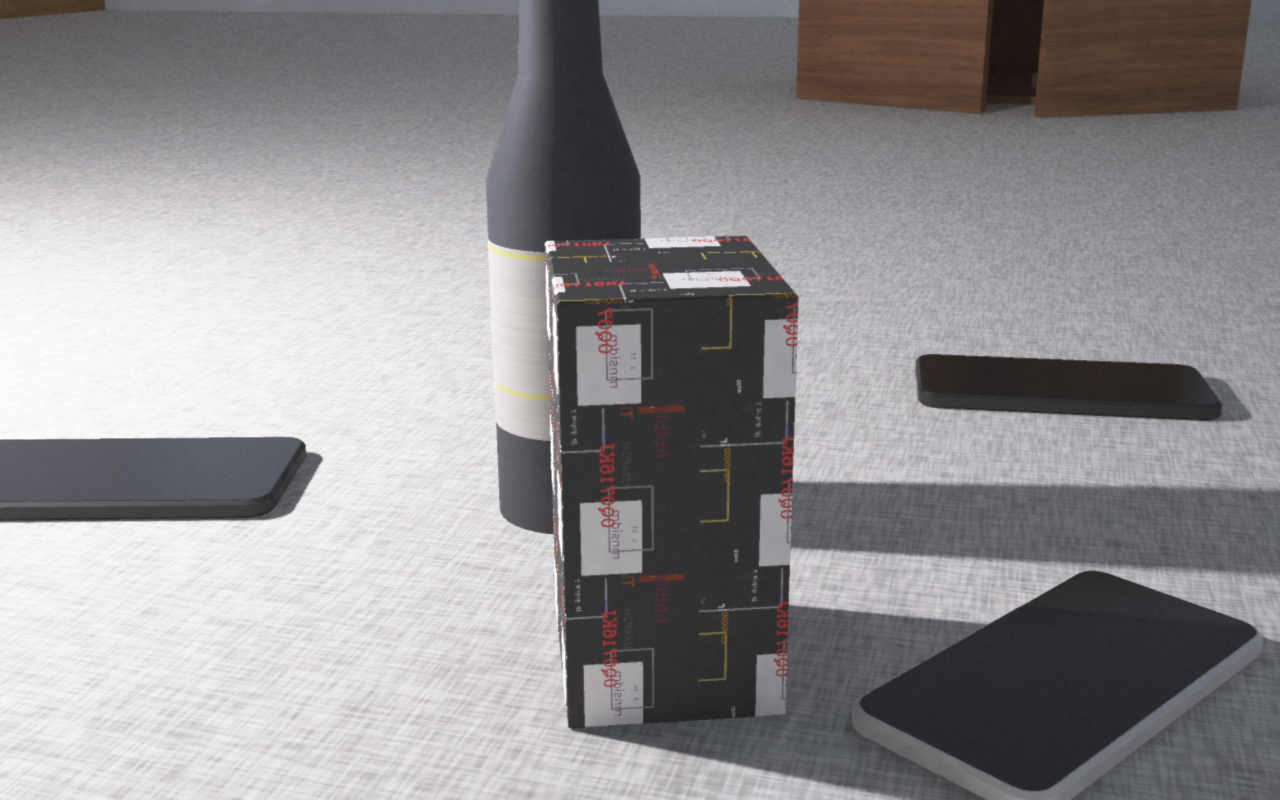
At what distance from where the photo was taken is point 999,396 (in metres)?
0.68

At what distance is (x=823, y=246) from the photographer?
104.3cm

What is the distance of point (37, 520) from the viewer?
1.854ft

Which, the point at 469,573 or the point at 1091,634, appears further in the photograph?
the point at 469,573

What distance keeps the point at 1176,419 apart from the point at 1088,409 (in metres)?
0.04

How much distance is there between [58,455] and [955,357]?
1.485 feet

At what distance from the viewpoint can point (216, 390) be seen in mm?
724

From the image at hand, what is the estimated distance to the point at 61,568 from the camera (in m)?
0.52

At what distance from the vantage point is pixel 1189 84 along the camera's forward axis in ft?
5.77

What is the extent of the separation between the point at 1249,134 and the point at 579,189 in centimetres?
132.6

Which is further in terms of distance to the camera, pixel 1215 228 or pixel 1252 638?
pixel 1215 228

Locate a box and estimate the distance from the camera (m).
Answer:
[671, 477], 0.392 m

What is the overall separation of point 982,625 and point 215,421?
0.39 m

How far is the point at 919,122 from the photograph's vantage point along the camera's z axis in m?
1.70

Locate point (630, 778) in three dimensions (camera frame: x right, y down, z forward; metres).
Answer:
(-0.003, 0.108, 0.391)

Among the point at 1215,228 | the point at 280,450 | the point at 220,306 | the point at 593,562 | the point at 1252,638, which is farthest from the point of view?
the point at 1215,228

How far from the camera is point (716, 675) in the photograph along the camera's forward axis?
0.41 meters

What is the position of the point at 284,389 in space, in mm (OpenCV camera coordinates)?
(-188, -6, 725)
